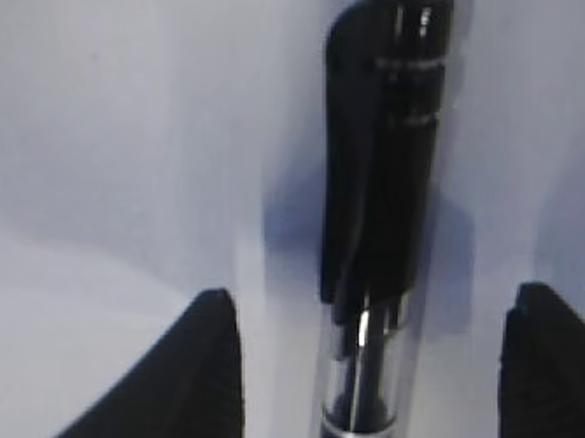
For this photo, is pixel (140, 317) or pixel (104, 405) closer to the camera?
pixel (104, 405)
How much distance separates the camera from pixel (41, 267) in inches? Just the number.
5.6
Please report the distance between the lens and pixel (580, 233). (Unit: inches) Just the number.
4.7
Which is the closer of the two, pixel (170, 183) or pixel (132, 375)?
pixel (132, 375)
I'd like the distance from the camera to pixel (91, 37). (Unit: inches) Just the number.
4.8
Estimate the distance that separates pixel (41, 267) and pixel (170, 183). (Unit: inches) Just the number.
1.1
